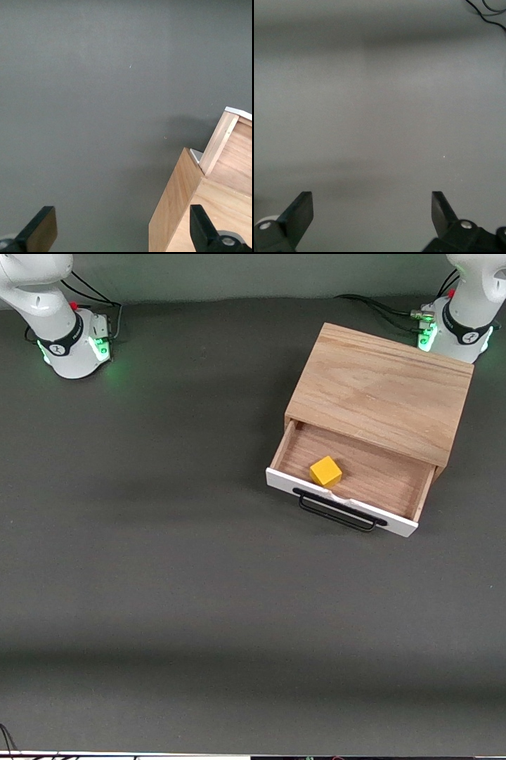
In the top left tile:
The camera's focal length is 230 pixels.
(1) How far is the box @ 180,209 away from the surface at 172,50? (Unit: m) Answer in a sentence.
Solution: The 3D distance between the box @ 180,209 and the surface at 172,50 comes to 0.368 metres.
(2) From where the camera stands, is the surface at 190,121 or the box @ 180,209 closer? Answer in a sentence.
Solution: For the surface at 190,121 versus the box @ 180,209, closer to the camera is the box @ 180,209.
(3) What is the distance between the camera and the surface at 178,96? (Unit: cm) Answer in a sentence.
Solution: Seen from the camera, the surface at 178,96 lies at a depth of 58.2 centimetres.
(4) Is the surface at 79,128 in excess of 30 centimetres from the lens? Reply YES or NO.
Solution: YES
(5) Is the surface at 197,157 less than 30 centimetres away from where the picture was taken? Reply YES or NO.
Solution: NO
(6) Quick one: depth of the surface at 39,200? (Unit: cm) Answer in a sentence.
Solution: The depth of the surface at 39,200 is 67.5 centimetres.
